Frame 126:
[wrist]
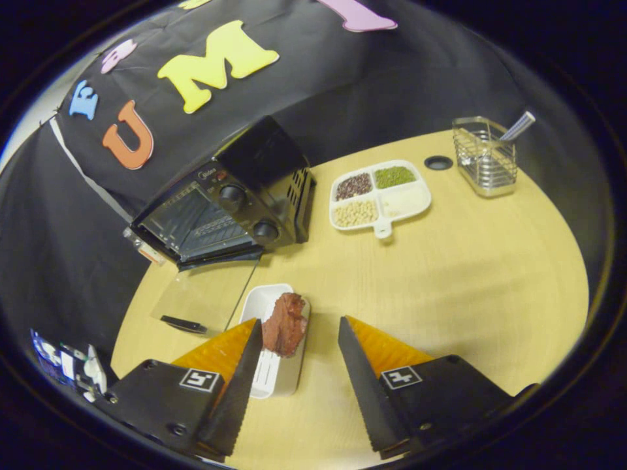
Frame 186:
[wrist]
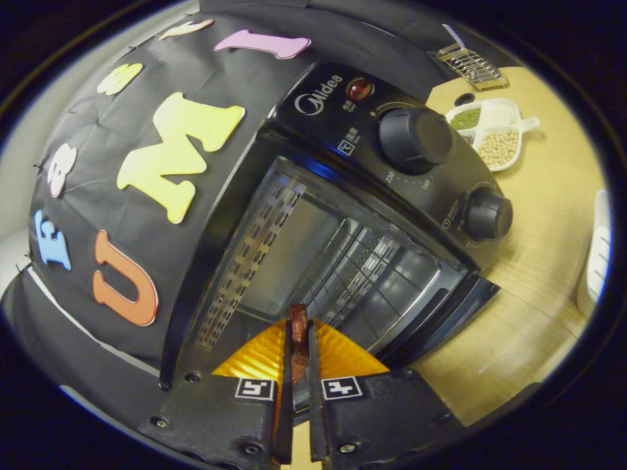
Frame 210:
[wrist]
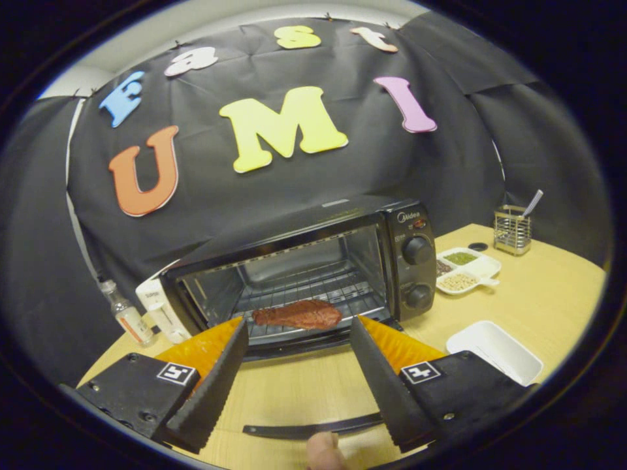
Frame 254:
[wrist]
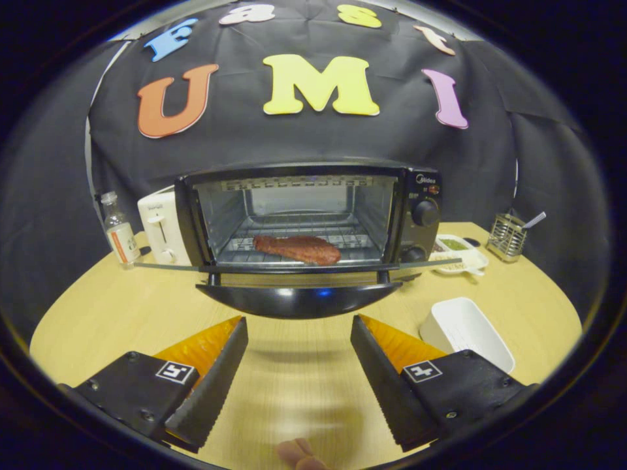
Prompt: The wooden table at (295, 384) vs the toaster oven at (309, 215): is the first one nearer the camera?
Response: yes

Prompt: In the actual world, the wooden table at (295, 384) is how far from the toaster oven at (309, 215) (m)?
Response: 0.401

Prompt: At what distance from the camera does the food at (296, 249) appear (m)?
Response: 0.304

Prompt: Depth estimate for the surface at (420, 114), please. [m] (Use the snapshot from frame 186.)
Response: 0.070

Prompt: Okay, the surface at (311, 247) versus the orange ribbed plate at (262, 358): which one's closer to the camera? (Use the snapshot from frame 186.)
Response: orange ribbed plate at (262, 358)

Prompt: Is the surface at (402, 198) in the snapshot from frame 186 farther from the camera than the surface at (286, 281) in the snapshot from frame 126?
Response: no

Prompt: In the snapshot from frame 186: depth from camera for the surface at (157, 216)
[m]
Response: 0.414

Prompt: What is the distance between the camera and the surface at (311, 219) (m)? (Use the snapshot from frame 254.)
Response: 0.474

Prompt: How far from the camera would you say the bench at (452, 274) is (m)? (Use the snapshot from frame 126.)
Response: 0.194

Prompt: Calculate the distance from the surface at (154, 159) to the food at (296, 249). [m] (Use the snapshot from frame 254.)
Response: 0.604

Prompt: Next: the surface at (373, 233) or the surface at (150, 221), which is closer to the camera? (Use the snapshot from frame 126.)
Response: surface at (373, 233)

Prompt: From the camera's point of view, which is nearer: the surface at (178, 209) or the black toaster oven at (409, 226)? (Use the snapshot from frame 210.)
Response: black toaster oven at (409, 226)

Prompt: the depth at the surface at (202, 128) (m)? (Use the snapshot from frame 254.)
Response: 0.486

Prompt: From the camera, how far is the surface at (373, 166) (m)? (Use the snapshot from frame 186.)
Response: 0.085

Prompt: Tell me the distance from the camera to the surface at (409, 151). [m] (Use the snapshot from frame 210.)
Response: 0.602

